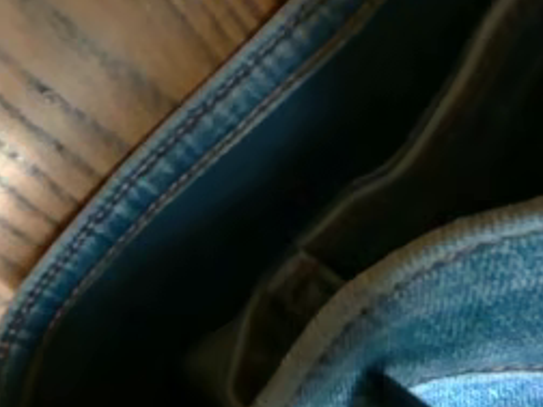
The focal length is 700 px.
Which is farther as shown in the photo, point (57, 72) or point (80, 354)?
point (80, 354)

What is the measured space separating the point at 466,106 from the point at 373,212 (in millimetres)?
23

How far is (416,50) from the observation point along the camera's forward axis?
115mm

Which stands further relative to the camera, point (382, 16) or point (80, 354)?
point (80, 354)

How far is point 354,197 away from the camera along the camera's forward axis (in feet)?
0.411

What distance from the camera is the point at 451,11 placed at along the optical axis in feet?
0.370

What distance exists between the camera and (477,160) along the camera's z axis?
0.410 ft

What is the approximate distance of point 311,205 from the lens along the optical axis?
0.127 meters

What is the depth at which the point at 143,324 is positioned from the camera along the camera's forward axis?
0.436 feet

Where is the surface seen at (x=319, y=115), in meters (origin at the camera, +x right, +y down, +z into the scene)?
(0.008, -0.015, 0.118)

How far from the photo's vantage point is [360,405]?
0.095 metres

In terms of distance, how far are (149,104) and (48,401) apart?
6.2 centimetres

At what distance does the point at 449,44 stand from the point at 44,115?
0.217 feet

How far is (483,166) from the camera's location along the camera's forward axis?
0.412 feet

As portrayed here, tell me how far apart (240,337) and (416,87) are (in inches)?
2.19

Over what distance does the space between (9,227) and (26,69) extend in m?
0.033

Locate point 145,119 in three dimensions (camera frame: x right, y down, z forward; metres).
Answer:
(-0.021, -0.014, 0.116)

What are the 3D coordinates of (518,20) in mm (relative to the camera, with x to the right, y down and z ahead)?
(37, -28, 114)

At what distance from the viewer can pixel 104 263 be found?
0.126 m

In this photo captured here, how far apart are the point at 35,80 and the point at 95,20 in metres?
0.014
